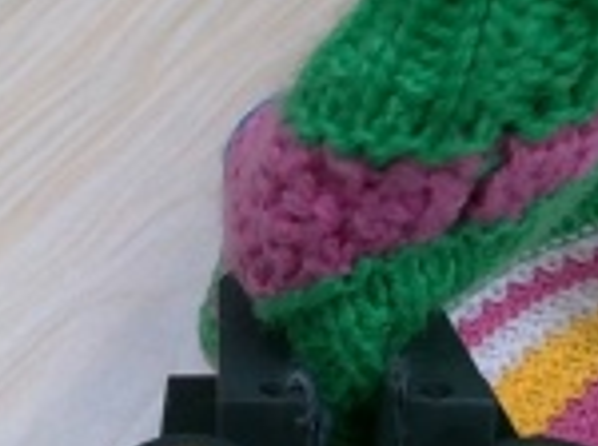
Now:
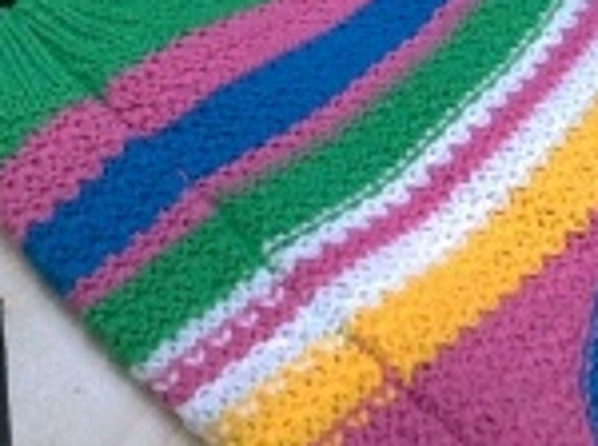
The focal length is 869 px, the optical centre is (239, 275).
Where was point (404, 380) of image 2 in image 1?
out of view
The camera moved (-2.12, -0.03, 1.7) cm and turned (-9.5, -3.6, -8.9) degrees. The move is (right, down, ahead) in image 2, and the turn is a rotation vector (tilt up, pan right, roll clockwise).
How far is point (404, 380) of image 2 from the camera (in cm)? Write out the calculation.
Match in image 1: out of view, so can't triangulate
Depth by eye ≈ 14.8 cm
